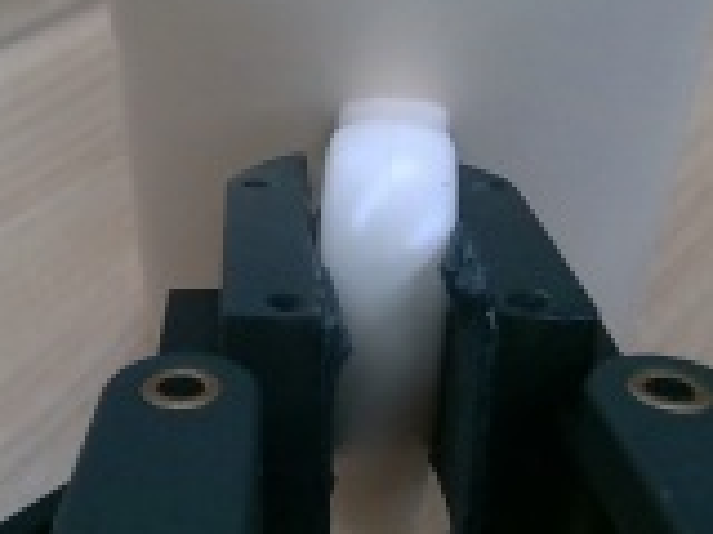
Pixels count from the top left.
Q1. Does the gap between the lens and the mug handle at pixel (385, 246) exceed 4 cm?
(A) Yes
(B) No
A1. (A) Yes

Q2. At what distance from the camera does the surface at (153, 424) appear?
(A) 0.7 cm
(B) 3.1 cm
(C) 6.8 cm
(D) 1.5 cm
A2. (C) 6.8 cm

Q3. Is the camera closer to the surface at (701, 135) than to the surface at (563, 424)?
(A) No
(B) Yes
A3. (A) No

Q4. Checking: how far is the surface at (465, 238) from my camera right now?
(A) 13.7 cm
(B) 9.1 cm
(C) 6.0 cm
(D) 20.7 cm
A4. (B) 9.1 cm

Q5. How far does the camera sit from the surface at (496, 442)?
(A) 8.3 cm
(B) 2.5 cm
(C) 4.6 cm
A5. (A) 8.3 cm

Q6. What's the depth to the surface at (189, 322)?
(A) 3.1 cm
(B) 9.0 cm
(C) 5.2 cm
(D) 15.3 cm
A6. (B) 9.0 cm

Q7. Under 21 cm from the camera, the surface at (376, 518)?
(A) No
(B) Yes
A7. (B) Yes

